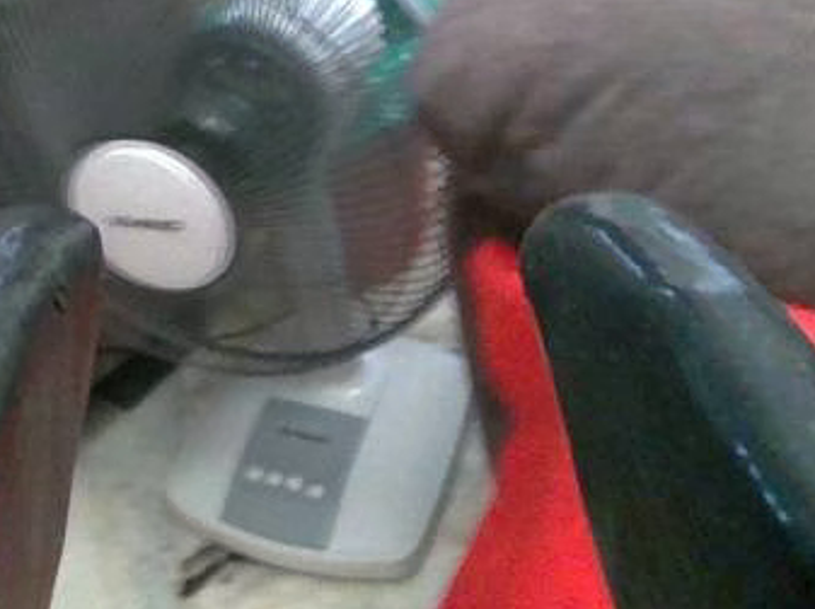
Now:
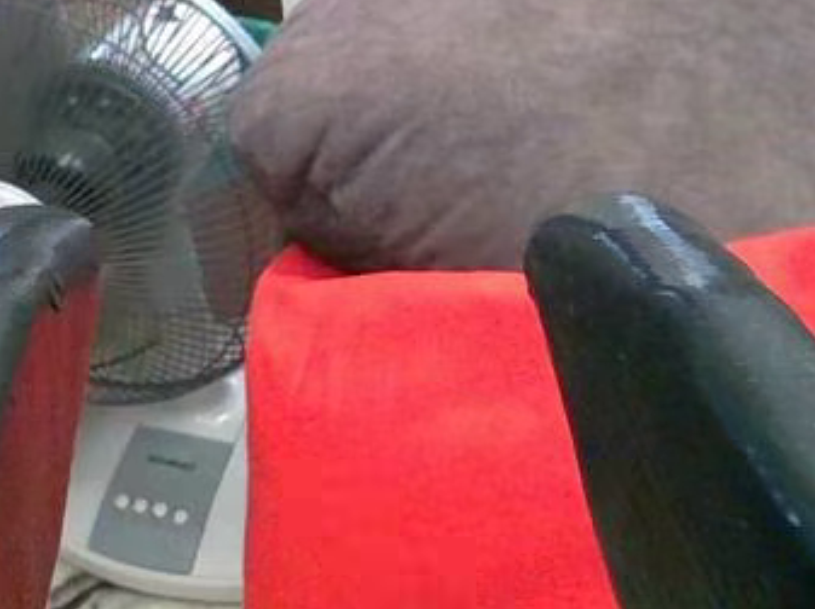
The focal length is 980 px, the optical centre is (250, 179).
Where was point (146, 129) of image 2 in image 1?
[292, 91]
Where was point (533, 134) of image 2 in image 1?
[777, 84]
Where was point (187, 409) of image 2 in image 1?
[321, 382]
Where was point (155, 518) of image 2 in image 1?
[290, 491]
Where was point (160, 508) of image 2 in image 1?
[295, 482]
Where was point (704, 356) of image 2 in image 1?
on the gripper
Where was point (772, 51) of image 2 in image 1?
out of view
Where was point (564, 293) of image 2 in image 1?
on the gripper
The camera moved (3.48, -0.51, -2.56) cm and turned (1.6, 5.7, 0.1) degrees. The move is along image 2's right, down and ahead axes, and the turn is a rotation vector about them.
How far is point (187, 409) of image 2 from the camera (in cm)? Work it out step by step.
Same point in image 1: (321, 382)
Lens distortion: small
Without the rotation = (321, 382) rotated by (-1.6, -5.7, -0.1) degrees = (224, 410)
Disparity in x = 224 - 187 = 37 px
Pixels from centre = 224 - 250 = -26 px
Depth = (focal length * move right - pixels from centre * move ahead) / disparity = (980 * 3.48 - (-26) * (-2.56)) / 37 = (3410.4 - 66.56) / 37 = 3343.84 / 37 = 90.4 cm
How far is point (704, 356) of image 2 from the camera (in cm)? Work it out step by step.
Same point in image 1: it moves with the camera, so can't triangulate
Estimated depth: about 6.9 cm
